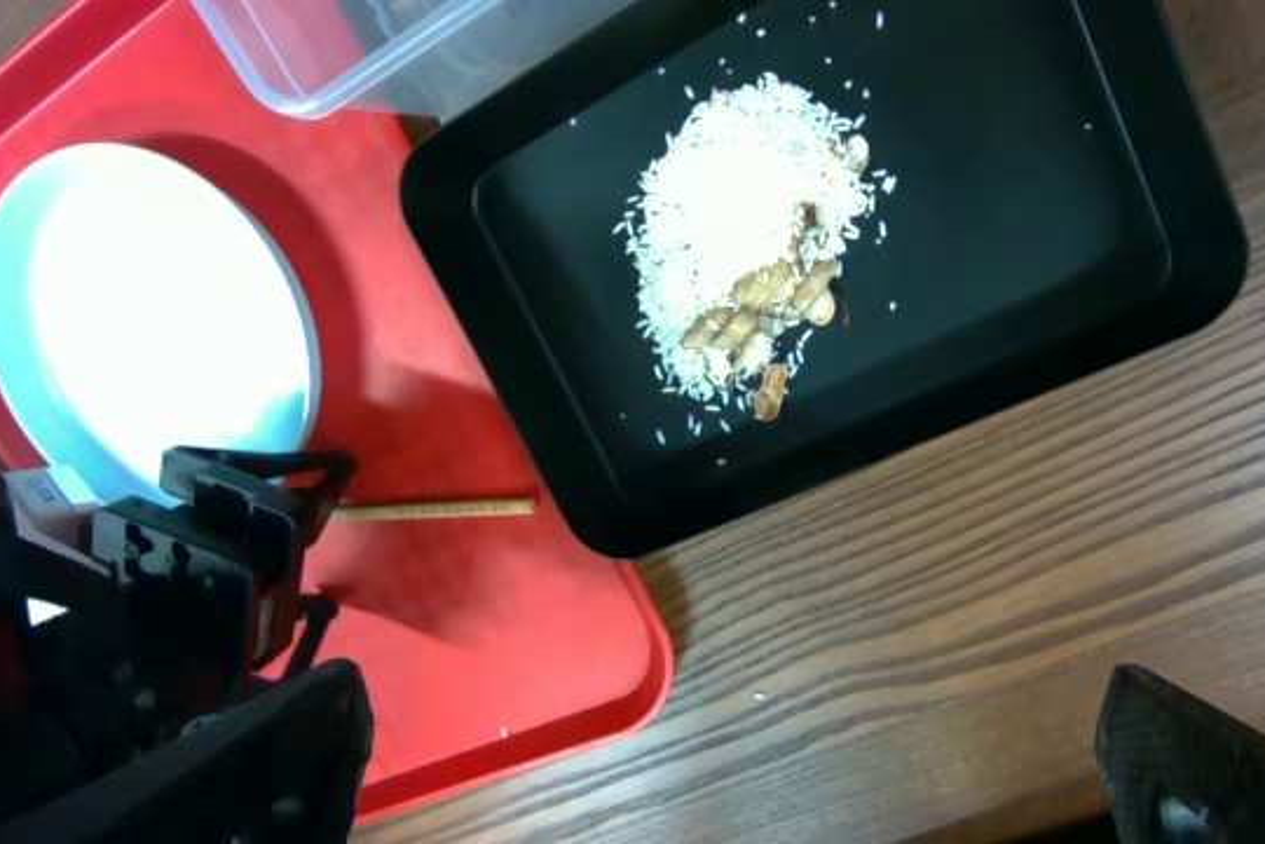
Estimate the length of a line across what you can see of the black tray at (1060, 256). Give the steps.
Actual size ≈ 27.1 cm
Opposite edges: (474, 346), (1177, 60)
Size in pixels = √((1177 − 474)² + (346 − 60)²) = 759 px
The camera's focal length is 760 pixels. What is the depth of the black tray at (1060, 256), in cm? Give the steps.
Depth = focal length × actual size / size in pixels = 760 × 27.1 / 759 = 27.1 cm
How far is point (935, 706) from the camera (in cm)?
34.9
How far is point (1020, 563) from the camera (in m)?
0.325
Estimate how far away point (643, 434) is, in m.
0.341
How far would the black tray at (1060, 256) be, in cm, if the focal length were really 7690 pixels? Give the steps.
Depth = focal length × actual size / size in pixels = 7690 × 27.1 / 759 = 274.6 cm
